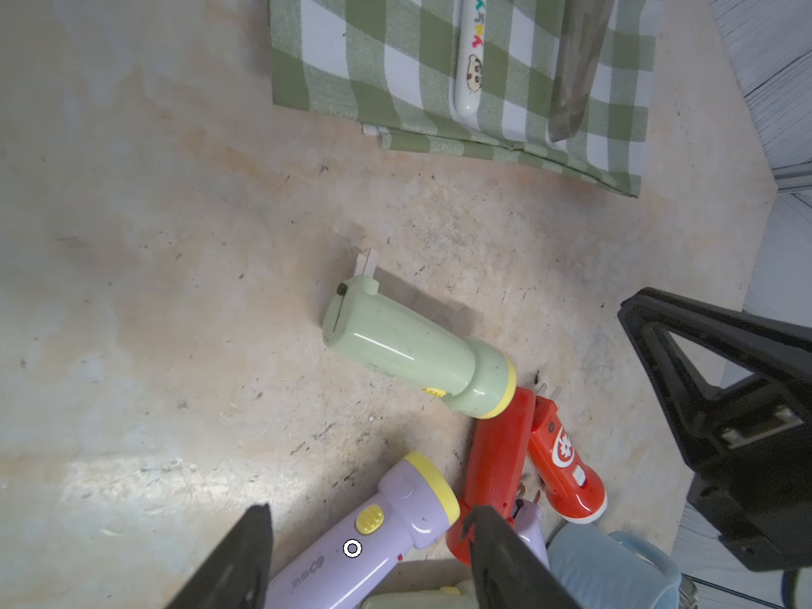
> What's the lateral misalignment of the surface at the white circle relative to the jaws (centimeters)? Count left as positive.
+0.5
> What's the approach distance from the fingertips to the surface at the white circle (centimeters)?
5.2
